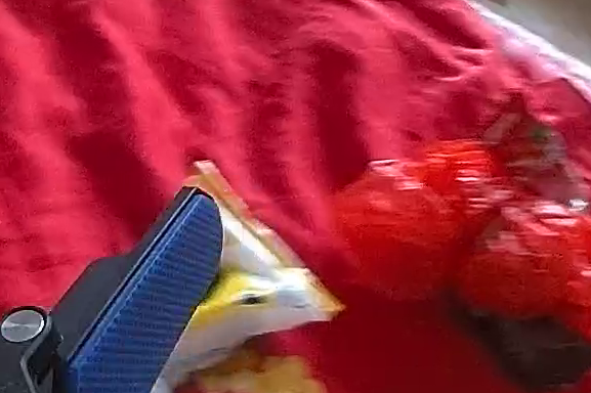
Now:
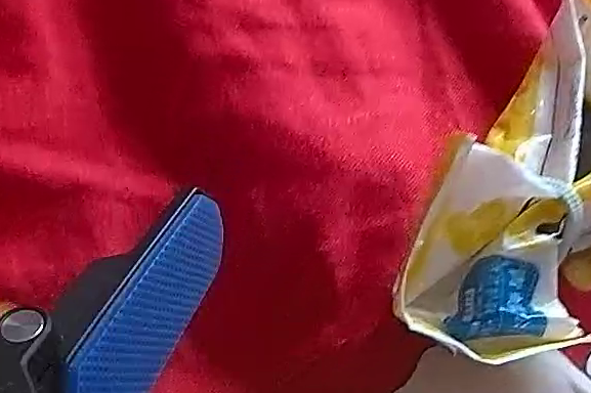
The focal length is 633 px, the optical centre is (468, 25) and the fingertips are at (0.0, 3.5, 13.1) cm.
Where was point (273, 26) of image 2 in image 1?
[5, 240]
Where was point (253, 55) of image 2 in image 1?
out of view
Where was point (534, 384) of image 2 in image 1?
out of view
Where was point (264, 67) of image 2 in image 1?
out of view
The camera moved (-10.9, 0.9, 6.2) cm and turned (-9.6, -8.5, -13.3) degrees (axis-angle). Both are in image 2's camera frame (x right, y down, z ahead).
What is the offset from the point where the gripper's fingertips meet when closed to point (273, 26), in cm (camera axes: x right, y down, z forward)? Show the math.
Same point in image 1: (5, 240)
Lens distortion: too large to triangulate
Depth by eye ≈ 15.2 cm
Right of the camera = (x - centre x) * depth / focal length = (273 - 468) * 15.2 / 633 = -4.7 cm
Down from the camera = (y - centre y) * depth / focal length = (26 - 25) * 15.2 / 633 = 0.0 cm
From the fingertips = (right, down, depth) - fingertips = (-4.7, 0.0, 15.2) - (0.0, 3.5, 13.1) = (-4.7, -3.5, 2.1) cm
Between the fingers? no
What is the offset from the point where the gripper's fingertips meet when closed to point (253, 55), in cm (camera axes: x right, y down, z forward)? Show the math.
Same point in image 1: out of view, so can't triangulate
Depth by eye ≈ 14.3 cm
Right of the camera ≈ -5.1 cm
Down from the camera ≈ 0.7 cm
From the fingertips = (right, down, depth) - fingertips = (-5.1, 0.7, 14.3) - (0.0, 3.5, 13.1) = (-5.1, -2.8, 1.2) cm
Between the fingers? no
